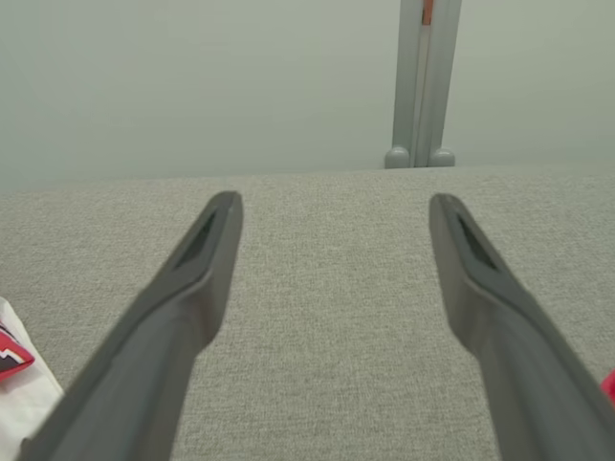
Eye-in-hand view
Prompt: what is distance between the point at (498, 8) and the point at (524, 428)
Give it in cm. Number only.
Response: 65.6

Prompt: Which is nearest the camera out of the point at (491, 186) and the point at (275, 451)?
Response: point at (275, 451)

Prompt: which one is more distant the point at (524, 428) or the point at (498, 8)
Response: point at (498, 8)

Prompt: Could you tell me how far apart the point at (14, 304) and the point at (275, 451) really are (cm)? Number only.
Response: 18.6

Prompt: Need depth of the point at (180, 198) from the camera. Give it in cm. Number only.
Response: 38.1

